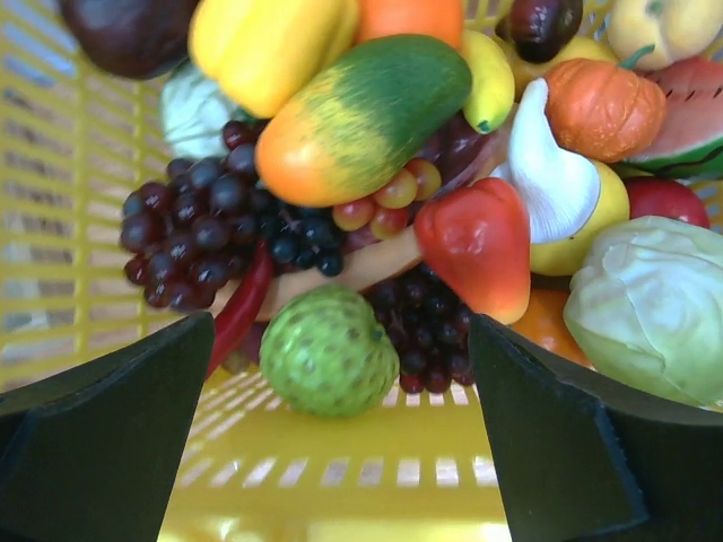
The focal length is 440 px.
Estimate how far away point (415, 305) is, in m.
0.288
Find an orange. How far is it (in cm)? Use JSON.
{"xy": [382, 17], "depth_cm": 24.5}
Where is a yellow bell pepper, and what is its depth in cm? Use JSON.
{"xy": [262, 47], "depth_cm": 21.8}
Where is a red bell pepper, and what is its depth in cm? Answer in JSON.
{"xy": [472, 230], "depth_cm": 22.0}
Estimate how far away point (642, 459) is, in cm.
6.0
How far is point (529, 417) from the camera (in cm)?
10.0
